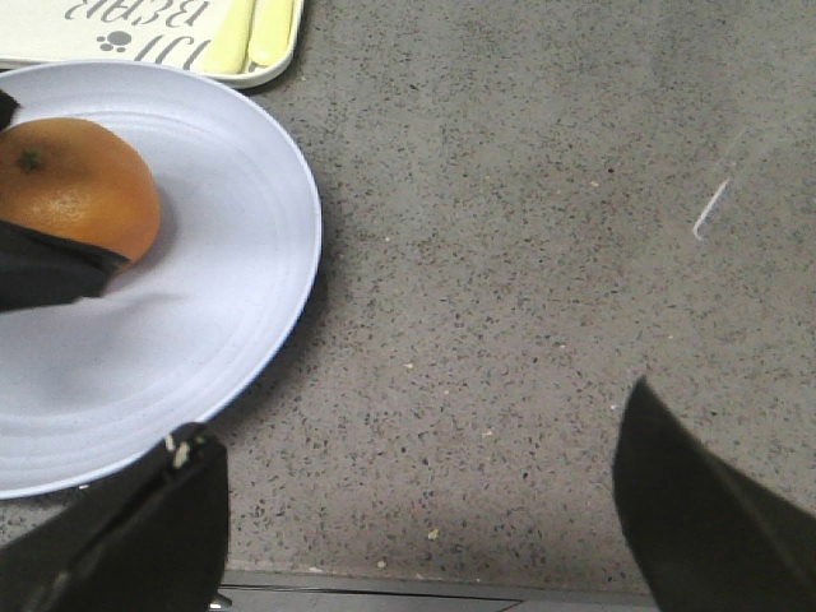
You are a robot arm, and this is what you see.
Question: Can you say whether the gripper must move left to come in line with the orange near [74, 184], which is not moving?
Answer: yes

Question: what side of the plate near [103, 375] is the gripper on, horizontally speaking, in this image?
Answer: right

Question: In the image, to move the plate near [103, 375] to the orange near [74, 184], is the direction down or up?
Answer: up

Question: Suppose the gripper extends 30 centimeters forward. Do the fingertips end up short of the point level with the plate near [103, 375]?
Answer: no

